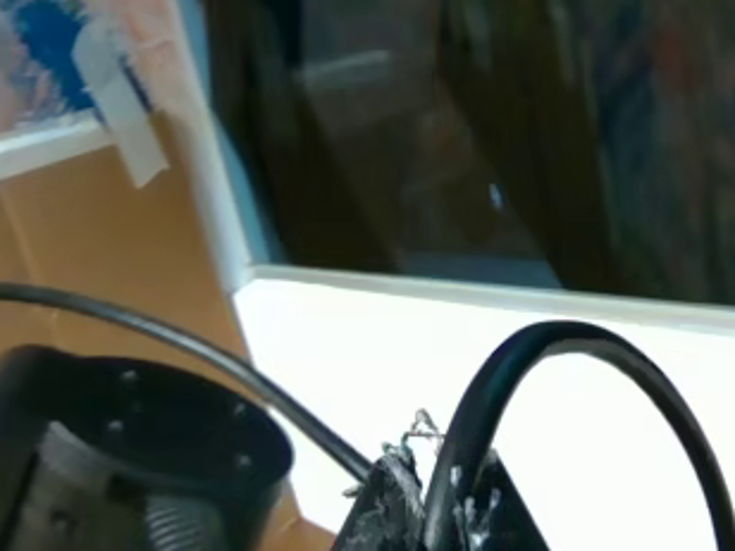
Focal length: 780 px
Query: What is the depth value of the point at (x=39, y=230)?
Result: About 906 mm
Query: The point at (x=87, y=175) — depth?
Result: About 933 mm
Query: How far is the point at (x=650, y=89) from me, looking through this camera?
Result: About 602 mm
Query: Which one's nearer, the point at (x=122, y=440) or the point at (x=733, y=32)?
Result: The point at (x=122, y=440)
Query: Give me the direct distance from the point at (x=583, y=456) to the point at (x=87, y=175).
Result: About 643 mm
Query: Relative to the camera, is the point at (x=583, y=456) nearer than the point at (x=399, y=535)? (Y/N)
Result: N
